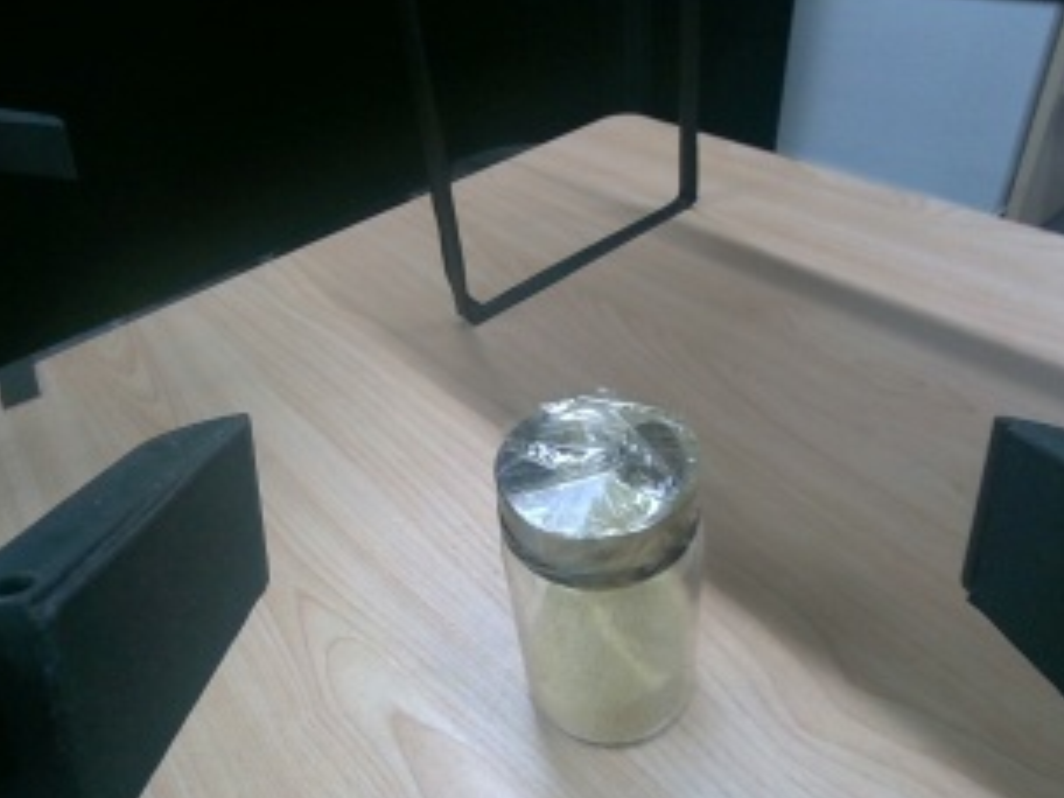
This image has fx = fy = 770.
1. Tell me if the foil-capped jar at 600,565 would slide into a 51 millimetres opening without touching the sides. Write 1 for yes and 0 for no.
0
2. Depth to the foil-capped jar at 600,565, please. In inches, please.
About 9.4 inches
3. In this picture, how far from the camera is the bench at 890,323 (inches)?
About 19.3 inches
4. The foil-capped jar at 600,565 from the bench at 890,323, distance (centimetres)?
About 34.0 centimetres
